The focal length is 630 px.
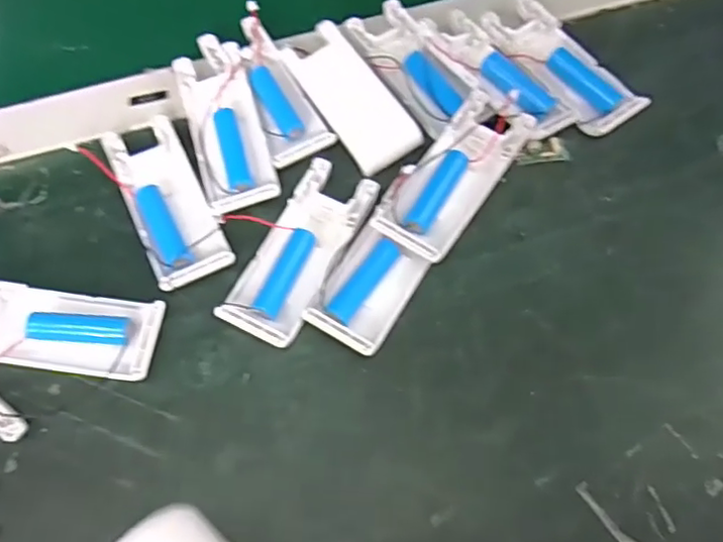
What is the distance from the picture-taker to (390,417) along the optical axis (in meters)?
0.298

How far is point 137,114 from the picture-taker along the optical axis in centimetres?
36.8

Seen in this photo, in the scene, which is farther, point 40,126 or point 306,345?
point 40,126

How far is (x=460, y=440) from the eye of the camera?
0.294 m

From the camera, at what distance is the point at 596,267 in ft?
1.107

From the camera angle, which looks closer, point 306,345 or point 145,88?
point 306,345

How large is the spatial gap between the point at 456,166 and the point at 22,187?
0.242 meters

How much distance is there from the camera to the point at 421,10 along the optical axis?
0.396 meters

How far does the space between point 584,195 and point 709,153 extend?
81 mm

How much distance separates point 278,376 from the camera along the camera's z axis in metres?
0.304

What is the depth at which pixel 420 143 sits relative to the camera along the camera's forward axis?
0.355 meters

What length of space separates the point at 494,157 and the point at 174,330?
0.629 feet

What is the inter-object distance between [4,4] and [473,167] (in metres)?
0.715

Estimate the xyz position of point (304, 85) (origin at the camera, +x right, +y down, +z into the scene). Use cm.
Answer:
(-3.5, -11.1, 37.0)

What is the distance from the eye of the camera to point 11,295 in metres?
0.310

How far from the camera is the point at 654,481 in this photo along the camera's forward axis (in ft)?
0.952

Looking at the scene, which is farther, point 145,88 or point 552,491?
point 145,88

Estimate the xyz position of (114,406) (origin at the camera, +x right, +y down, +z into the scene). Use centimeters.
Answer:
(-11.8, 6.4, 29.4)

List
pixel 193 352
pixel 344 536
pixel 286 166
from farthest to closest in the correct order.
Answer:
pixel 286 166
pixel 193 352
pixel 344 536

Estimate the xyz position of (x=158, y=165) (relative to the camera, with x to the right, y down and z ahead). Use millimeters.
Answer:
(-116, -60, 347)

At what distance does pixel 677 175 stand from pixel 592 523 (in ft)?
0.655

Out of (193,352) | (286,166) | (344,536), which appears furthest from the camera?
(286,166)

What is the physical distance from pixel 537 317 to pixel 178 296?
0.599 feet
